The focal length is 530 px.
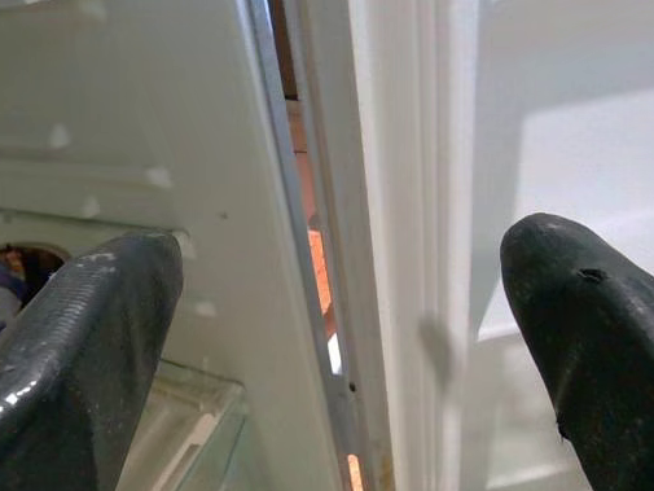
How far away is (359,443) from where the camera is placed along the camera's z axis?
531mm

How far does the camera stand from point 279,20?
285mm

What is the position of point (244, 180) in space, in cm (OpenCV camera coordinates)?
(-5.9, -4.6, 36.5)

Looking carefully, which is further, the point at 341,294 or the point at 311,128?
the point at 341,294

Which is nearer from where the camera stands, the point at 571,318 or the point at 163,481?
the point at 571,318

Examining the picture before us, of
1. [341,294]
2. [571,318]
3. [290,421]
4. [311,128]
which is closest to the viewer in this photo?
[571,318]

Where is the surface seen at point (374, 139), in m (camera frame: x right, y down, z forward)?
(0.027, -0.060, 0.295)

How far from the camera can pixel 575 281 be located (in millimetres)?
79

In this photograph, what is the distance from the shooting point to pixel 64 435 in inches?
2.38

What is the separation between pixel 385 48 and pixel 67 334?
0.226m

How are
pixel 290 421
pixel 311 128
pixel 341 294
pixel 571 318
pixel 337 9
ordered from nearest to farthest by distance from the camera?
pixel 571 318 < pixel 337 9 < pixel 311 128 < pixel 341 294 < pixel 290 421

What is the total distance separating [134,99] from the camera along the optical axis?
1.148ft

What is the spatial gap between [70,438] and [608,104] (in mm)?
351

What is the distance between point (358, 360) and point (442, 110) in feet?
0.873

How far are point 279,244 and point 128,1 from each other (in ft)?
0.620

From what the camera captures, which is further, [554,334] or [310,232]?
[310,232]

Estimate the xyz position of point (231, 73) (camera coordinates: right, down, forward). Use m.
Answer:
(-0.059, -0.105, 0.313)

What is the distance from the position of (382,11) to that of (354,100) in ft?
0.204

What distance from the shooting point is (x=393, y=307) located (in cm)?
36.7

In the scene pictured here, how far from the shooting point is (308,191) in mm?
357

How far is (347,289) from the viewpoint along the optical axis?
0.402m

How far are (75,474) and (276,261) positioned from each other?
1.124ft

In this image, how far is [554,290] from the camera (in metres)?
0.084
